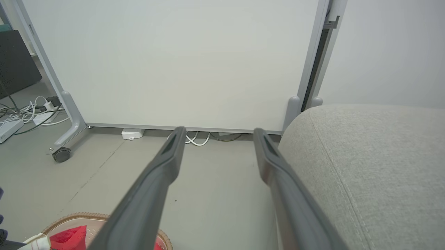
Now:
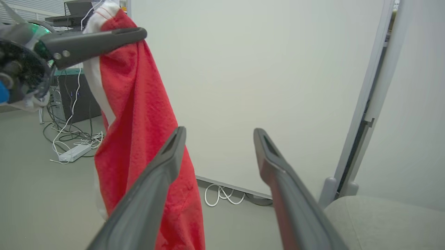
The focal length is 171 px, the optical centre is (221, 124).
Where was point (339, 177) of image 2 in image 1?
[302, 96]
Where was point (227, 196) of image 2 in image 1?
[191, 139]
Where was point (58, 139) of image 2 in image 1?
out of view
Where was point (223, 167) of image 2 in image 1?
[177, 109]
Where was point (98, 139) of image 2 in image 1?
[30, 111]
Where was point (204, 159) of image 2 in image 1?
[154, 104]
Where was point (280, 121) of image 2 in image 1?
[232, 37]
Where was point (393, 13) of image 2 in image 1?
out of view
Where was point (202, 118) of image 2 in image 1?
[134, 53]
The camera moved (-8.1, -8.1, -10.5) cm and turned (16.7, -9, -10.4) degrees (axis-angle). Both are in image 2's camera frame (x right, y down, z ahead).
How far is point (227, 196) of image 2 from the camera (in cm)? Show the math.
Same point in image 1: (191, 139)
Lens distortion: small
With the camera's turn undone = (191, 139) rotated by (-16.7, 9, 10.4) degrees = (210, 188)
Shift in x = 210 - 227 = -17 px
Pixels from centre = 210 - 221 = -11 px
Depth = (focal length * move right - pixels from centre * move ahead) / shift = (171 * (-8.1) - (-11) * (-10.5)) / (-17) = (-1385.1 - 115.5) / (-17) = -1500.6 / (-17) = 88.3 cm
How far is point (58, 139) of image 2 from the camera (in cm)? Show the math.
Same point in image 1: out of view, so can't triangulate
Estimated depth: about 130.2 cm
